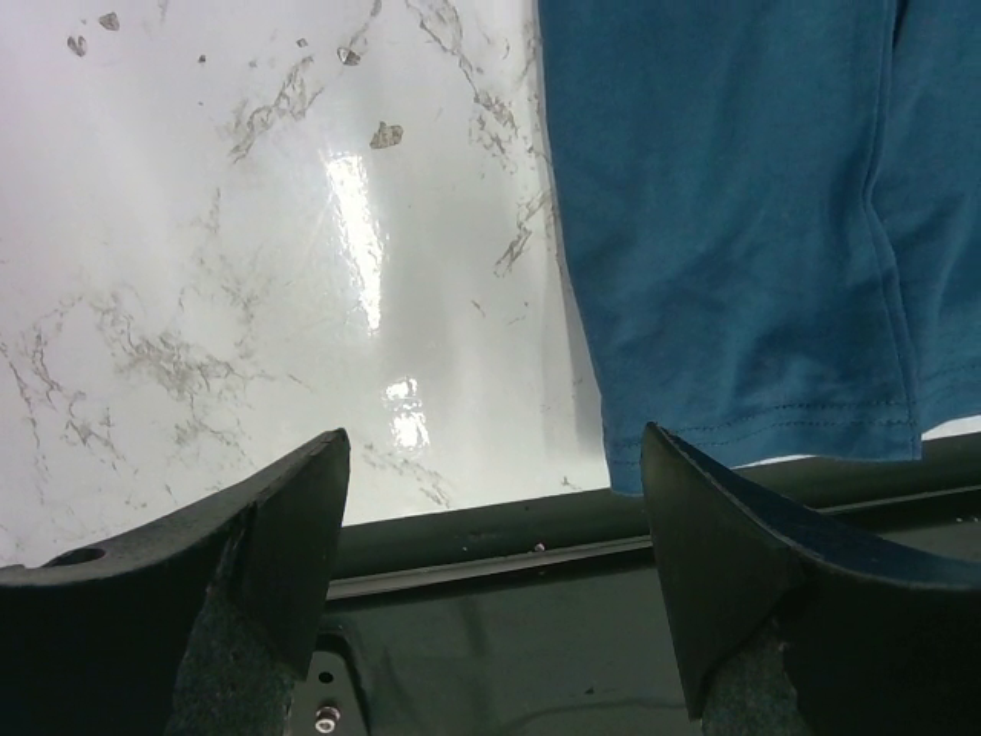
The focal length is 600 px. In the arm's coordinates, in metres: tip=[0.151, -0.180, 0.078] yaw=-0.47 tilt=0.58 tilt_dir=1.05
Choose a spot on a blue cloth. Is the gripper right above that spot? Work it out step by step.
Blue cloth: pixel (768, 161)
Where the gripper would land: (487, 363)
Offset right in the picture ≈ 0.092 m
Offset up in the picture ≈ 0.069 m
Picture right, in the arm's axes = (cos(yaw), sin(yaw)) = (cos(-0.47), sin(-0.47)) = (0.892, -0.453)
Picture up, in the arm's axes = (-sin(yaw), cos(yaw)) = (0.453, 0.892)
Move = offset right · picture right + offset up · picture up = 0.092 · (0.892, -0.453) + 0.069 · (0.453, 0.892) = (0.113, 0.020) m
New position = tip + move = (0.151, -0.180) + (0.113, 0.020) = (0.264, -0.160) m
Distance to move = √(0.113² + 0.020²) = 0.115 m
Lined up (within 0.02 m)? 0.115 ≥ 0.02, so no
